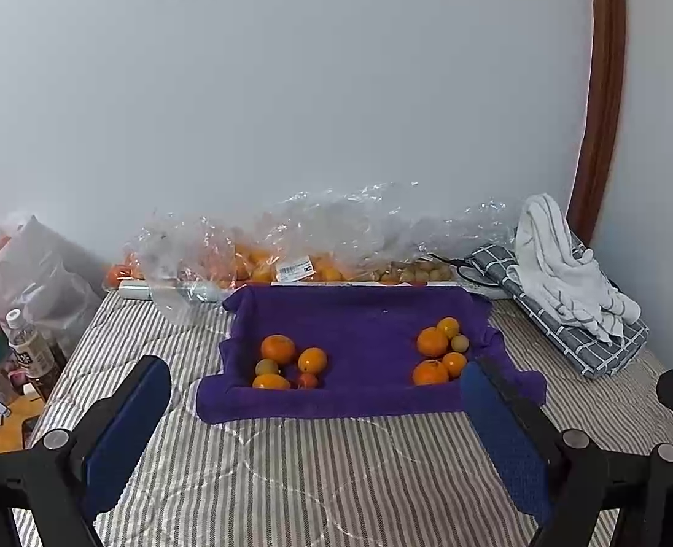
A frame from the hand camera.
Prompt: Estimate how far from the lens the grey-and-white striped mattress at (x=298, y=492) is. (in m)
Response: 0.305 m

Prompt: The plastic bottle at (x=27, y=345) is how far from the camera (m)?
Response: 0.431 m

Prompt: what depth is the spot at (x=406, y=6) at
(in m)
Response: 0.499 m

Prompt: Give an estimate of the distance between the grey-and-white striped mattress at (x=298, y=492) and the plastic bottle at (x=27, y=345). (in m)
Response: 0.463 m

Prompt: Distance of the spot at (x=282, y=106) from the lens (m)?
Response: 0.564 m

